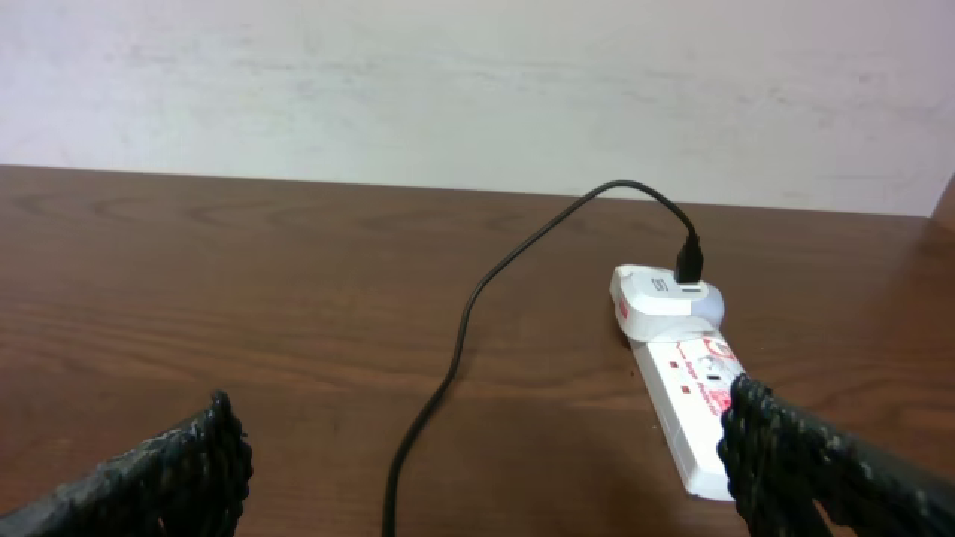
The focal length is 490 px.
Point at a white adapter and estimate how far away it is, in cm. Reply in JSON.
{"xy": [667, 312], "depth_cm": 33.1}
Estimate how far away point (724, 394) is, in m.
0.295
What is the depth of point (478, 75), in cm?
54.3
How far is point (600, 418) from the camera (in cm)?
31.1
